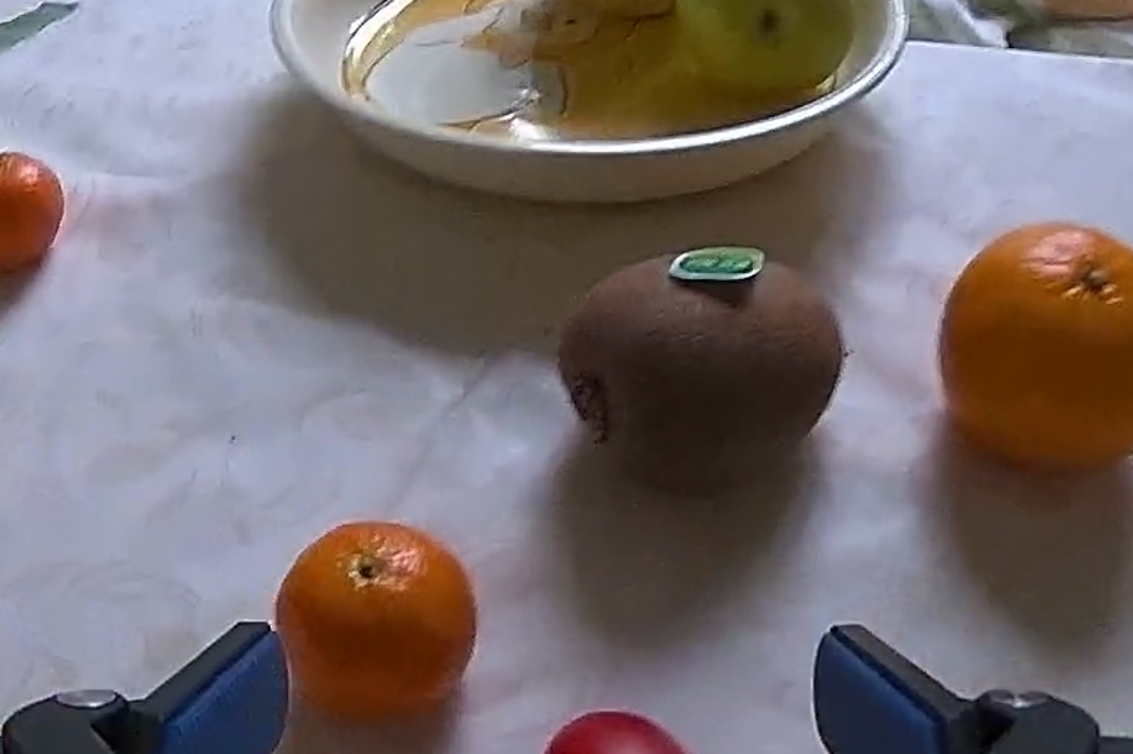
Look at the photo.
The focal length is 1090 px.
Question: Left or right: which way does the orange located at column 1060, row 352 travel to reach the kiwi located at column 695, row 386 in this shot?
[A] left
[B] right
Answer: [A] left

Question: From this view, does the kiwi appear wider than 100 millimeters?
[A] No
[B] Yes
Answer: [A] No

